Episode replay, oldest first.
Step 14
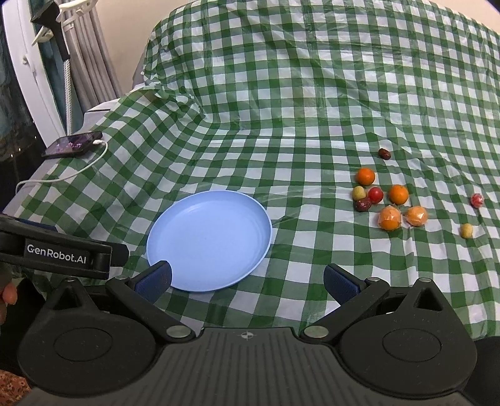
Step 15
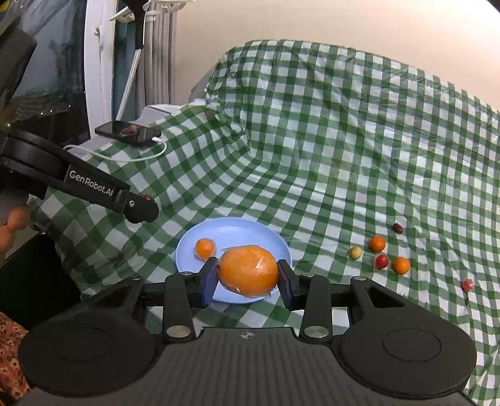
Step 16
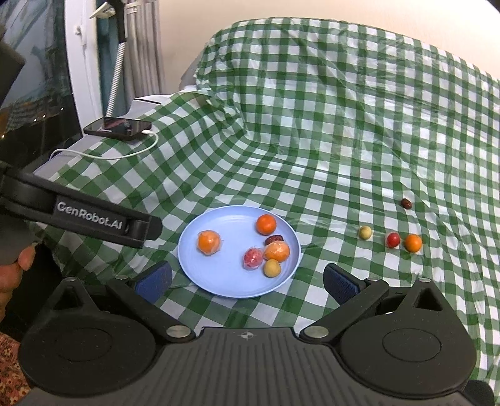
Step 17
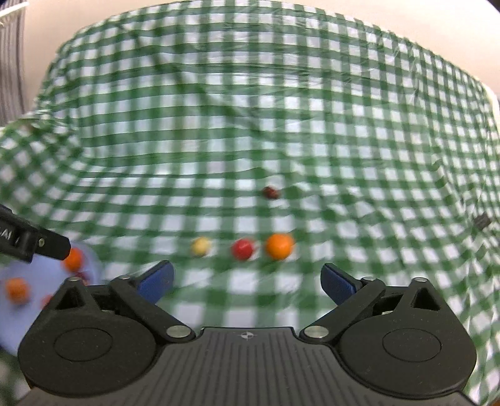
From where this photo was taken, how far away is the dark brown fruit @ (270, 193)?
0.427 metres.

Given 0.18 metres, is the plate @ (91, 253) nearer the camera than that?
No.

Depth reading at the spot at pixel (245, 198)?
0.427 metres.

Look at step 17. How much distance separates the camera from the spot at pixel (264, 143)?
0.513 metres.

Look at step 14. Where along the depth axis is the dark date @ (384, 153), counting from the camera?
0.449 metres.

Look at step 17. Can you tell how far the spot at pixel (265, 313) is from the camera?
0.247 metres.

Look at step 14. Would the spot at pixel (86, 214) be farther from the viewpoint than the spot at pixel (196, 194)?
No.

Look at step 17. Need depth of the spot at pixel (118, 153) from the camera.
0.502 metres.

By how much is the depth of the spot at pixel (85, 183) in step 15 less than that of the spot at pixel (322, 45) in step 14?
0.389 metres.

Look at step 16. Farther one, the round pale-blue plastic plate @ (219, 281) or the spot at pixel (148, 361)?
The round pale-blue plastic plate @ (219, 281).

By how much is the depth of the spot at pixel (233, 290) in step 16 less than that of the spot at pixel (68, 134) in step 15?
0.920 metres.

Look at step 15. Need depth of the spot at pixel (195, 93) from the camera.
0.826 metres.

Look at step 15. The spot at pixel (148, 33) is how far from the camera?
0.634 metres.

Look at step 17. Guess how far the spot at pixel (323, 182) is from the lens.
0.475 metres.

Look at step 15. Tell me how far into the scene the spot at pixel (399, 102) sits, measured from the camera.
0.539 metres.

